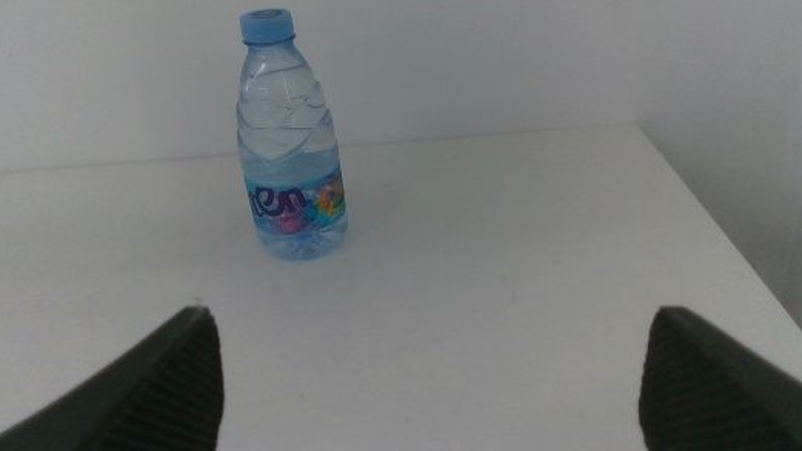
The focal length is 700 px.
I need to move sideways to line up with the bottle near (x=288, y=143), and the move is 8 cm to the left.
The gripper's remaining advance to be level with the bottle near (x=288, y=143) is 32 cm.
